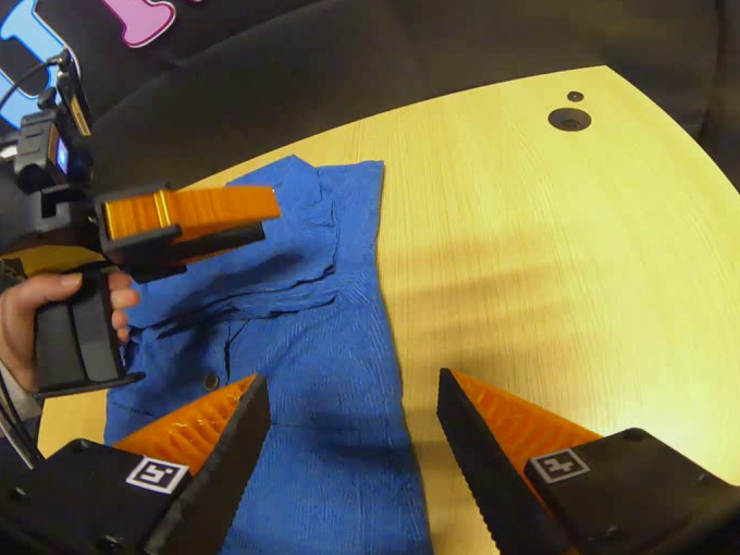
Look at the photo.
Prompt: What distance is the shirt at (311,356) from the camera at?
Response: Approximately 29.8cm.

Prompt: I want to know how far the point at (467,253) is from the camera.
Response: Depth: 31.3cm.

Prompt: In this picture, how far from the camera is the point at (196,484)?
Response: I'd estimate 6.8cm.

Prompt: From where the camera stands, is the point at (165,312) or the point at (360,340) closer?
Response: That would be the point at (360,340).

Prompt: how far apart the point at (352,304) and the point at (467,253)
Response: Around 11.8cm, point to point.

Prompt: Is the camera closer to the point at (352,304) than to the point at (459,497)? Return a boolean.
Response: False

Prompt: What is the distance between the camera and the point at (589,85)?
Response: It's about 37.2cm away.

Prompt: How far apart, point to point, are the point at (196,484) and the shirt at (311,356)?
Response: Somewhere around 23.1cm.

